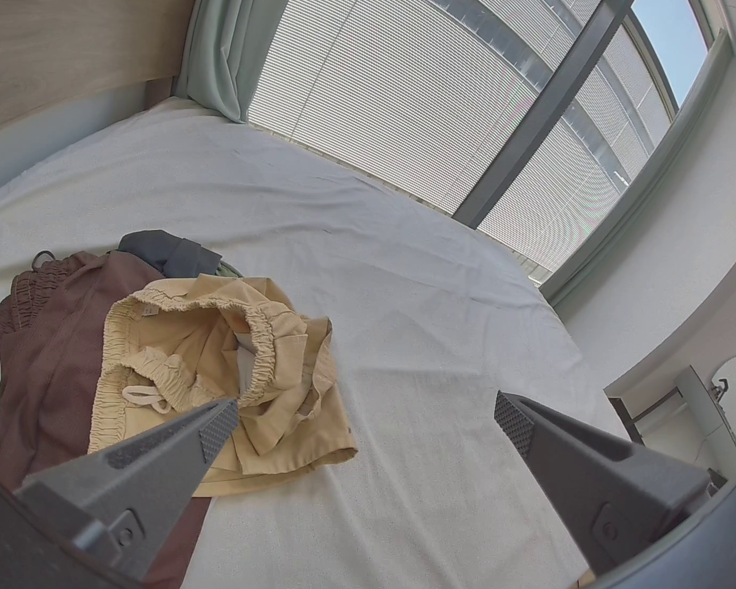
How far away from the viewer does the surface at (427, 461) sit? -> 38.8 centimeters.
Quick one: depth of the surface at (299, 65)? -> 85.9 centimeters.
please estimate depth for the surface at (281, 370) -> 25.0 centimeters.
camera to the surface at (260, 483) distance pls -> 25.8 centimeters.
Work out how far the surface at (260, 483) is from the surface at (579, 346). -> 218.4 centimeters.
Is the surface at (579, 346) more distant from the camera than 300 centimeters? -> No.
